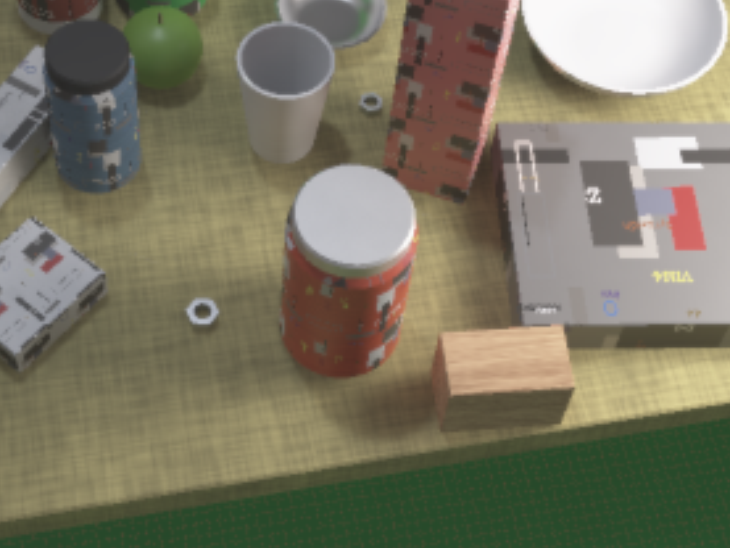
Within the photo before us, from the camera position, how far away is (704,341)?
110.9 centimetres

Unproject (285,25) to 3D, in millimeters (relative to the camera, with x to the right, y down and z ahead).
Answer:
(-56, -176, 1123)

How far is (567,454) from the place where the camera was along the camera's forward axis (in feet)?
5.975

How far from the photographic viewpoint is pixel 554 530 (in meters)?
1.772

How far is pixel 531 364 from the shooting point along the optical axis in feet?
3.406

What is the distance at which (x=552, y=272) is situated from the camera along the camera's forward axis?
3.605 feet

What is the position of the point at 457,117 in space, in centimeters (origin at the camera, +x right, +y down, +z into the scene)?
(6.3, -10.6, 108.1)

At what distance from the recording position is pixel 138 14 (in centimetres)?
117.1

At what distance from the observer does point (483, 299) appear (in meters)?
1.125

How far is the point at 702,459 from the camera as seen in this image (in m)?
1.831

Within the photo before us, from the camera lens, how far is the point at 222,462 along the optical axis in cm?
104.7
